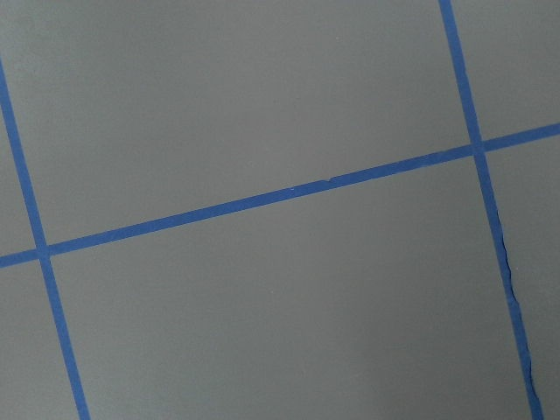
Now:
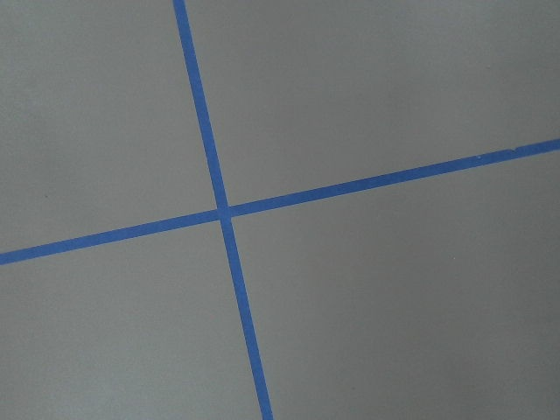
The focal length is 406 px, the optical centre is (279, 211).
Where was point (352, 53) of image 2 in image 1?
[159, 91]
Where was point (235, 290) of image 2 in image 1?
[58, 328]
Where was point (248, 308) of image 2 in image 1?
[70, 346]
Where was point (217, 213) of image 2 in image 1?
[36, 252]
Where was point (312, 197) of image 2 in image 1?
[128, 234]
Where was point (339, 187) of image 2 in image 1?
[153, 224]
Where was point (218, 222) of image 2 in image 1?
[37, 261]
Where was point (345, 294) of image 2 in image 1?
[165, 330]
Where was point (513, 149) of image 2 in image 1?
[327, 179]
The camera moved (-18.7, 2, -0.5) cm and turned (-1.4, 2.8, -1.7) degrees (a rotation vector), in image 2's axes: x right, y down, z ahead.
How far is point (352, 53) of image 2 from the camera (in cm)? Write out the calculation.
Match in image 1: (159, 91)
Lens distortion: small
Corrected for the turn = (159, 91) rotated by (1.4, -2.8, 1.7) degrees = (140, 74)
Disparity in x = 140 − 352 = -212 px
Pixels from centre = 140 − 279 = -139 px
Depth = (focal length × move right − pixels from centre × move ahead) ÷ disparity = (406 × (-18.7) − (-139) × (-0.5)) ÷ (-212) = (-7592.2 − 69.5) ÷ (-212) = -7661.7 ÷ (-212) = 36.1 cm
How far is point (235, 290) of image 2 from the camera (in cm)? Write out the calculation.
Match in image 1: (58, 328)
Lens distortion: small
Corrected for the turn = (58, 328) rotated by (1.4, -2.8, 1.7) degrees = (30, 313)
Disparity in x = 30 − 235 = -205 px
Pixels from centre = 30 − 279 = -249 px
Depth = (focal length × move right − pixels from centre × move ahead) ÷ disparity = (406 × (-18.7) − (-249) × (-0.5)) ÷ (-205) = (-7592.2 − 124.5) ÷ (-205) = -7716.7 ÷ (-205) = 37.6 cm
